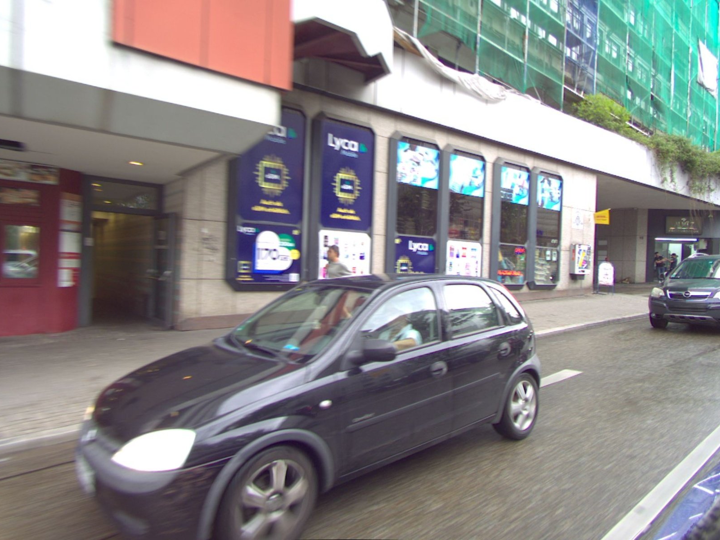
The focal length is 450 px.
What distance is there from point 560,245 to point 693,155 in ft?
34.5

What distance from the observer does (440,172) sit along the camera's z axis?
11956 millimetres

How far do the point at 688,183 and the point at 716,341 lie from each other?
50.4 ft

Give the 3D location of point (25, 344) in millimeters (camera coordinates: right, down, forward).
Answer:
(-5102, 1100, 6706)

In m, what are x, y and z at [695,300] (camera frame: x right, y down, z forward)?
(7.10, 0.63, 9.64)

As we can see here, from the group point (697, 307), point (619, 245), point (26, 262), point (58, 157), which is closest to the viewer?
point (58, 157)

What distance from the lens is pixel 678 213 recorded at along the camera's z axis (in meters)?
26.1

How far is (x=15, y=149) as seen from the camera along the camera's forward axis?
6.60m

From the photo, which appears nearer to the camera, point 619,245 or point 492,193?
point 492,193

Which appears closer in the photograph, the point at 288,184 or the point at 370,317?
the point at 370,317

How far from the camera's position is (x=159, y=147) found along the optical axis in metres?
6.28

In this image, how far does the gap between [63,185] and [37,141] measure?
1.89 m

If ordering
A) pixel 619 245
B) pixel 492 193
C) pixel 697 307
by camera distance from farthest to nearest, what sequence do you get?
pixel 619 245 > pixel 492 193 > pixel 697 307

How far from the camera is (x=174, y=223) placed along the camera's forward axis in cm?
855

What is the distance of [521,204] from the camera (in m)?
14.6

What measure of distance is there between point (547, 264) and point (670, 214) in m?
16.3

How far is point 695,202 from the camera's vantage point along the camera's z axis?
24585mm

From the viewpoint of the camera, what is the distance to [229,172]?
871 cm

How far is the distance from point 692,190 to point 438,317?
23.0 m

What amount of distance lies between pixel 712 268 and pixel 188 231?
41.0ft

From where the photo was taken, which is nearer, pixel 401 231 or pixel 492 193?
pixel 401 231

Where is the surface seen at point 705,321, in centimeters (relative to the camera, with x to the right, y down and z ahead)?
(731, 105, 967)

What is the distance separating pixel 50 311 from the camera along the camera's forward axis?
7.70 m
